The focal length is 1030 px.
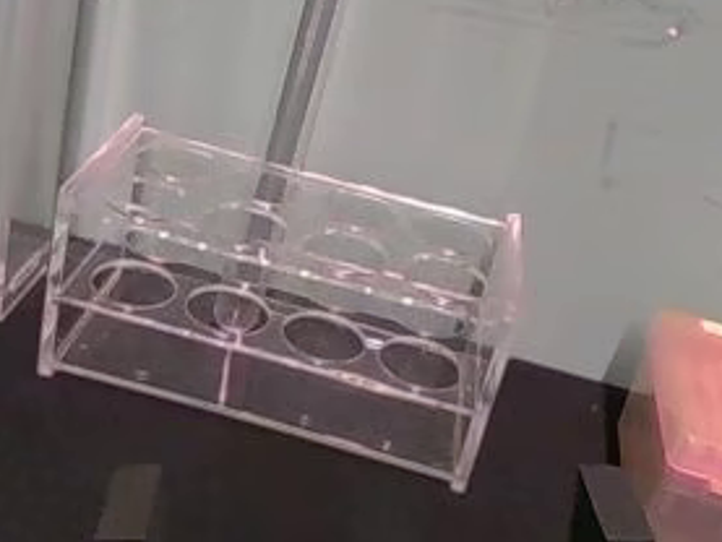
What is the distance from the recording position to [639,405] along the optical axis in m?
0.389

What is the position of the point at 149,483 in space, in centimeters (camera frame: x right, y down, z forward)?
(-3.1, 3.1, 15.5)

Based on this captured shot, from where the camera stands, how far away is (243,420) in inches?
14.31

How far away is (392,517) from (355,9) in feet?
0.600

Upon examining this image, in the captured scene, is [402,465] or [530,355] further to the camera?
[530,355]

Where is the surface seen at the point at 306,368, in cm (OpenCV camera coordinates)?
(-2.0, 3.5, 37.9)

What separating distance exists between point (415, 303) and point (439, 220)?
0.035 meters

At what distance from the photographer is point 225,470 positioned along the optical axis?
13.44 inches

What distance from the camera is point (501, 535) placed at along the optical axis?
1.140ft

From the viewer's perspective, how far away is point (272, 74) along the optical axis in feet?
1.309

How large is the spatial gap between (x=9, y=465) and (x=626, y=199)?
24.4 centimetres

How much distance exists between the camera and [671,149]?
0.389m

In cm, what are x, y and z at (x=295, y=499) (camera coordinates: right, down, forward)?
(-2.1, 7.3, 33.8)

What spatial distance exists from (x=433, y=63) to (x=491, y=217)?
6.8 centimetres

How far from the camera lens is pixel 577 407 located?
16.58 inches

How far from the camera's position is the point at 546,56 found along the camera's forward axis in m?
0.379

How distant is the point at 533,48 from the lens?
378mm

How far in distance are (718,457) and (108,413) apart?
199 millimetres

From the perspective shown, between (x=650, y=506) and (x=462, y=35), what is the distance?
6.97 inches

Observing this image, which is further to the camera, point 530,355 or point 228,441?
point 530,355
